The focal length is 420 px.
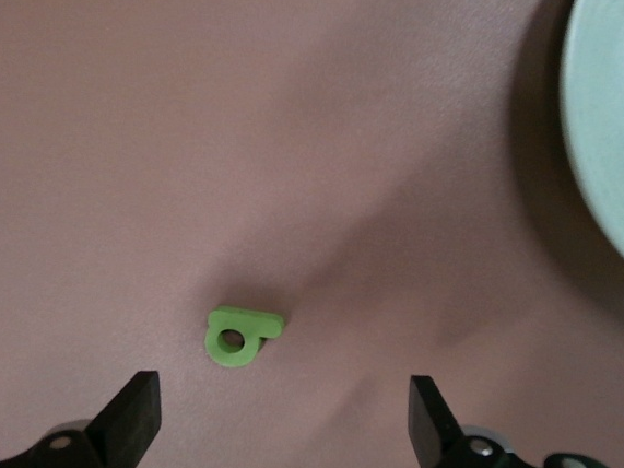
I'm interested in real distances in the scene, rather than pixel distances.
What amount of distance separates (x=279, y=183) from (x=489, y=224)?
94mm

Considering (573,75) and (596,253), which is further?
(596,253)

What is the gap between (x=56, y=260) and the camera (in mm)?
198

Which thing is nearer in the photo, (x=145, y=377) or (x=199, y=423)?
(x=145, y=377)

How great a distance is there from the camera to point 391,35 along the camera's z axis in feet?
0.60

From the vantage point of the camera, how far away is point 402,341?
189mm

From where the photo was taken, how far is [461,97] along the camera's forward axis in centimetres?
18.2

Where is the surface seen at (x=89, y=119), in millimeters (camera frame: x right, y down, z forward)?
(-102, -52, 193)

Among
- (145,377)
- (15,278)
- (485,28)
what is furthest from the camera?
(15,278)

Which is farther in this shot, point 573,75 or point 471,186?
point 471,186

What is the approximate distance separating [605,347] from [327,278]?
0.412 feet

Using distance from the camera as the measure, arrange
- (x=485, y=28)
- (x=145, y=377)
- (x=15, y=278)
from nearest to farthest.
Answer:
(x=145, y=377)
(x=485, y=28)
(x=15, y=278)

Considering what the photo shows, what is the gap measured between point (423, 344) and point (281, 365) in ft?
0.21

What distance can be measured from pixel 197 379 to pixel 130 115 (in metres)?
0.13

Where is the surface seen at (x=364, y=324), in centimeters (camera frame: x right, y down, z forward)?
(2.4, 4.0, 19.0)

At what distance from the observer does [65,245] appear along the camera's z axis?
197 mm

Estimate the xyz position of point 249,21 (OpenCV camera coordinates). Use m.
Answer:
(-0.027, -0.094, 0.186)

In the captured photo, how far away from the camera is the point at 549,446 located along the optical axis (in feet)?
0.61

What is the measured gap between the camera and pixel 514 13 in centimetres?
17.8

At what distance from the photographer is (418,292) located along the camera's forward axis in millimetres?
188

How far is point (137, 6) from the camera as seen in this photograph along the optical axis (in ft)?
0.62

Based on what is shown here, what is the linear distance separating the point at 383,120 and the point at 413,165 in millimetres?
24

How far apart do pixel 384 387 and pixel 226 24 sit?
0.18 meters
